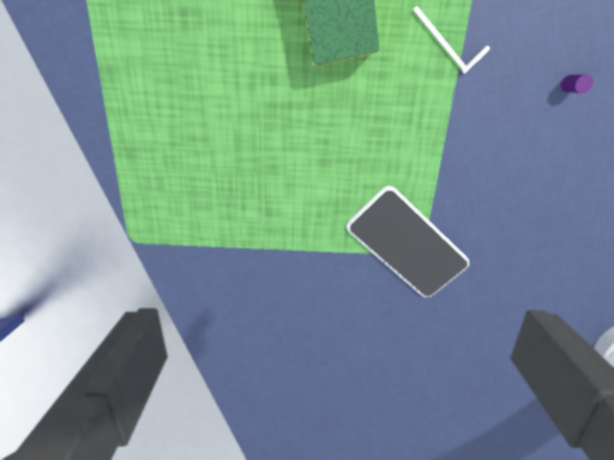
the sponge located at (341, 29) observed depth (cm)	30.2
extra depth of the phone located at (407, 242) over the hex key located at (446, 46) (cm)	7.9
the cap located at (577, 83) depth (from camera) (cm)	33.4
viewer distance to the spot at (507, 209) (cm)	40.8
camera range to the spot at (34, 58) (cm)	35.1
